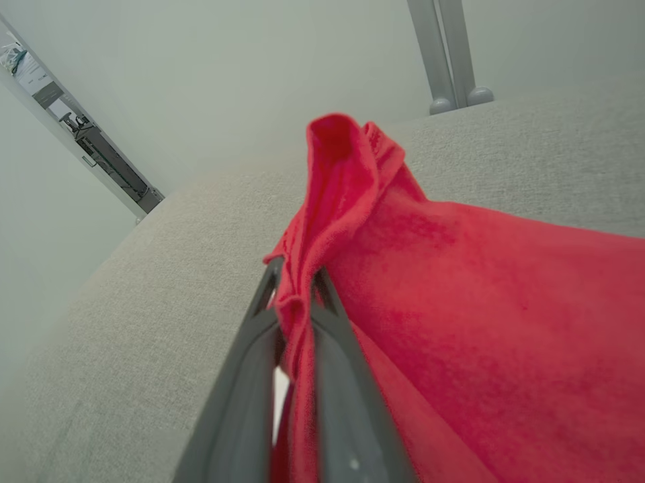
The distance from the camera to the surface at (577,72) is 547 mm.
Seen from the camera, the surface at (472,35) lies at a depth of 559 mm.
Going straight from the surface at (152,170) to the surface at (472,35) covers 1007 mm.
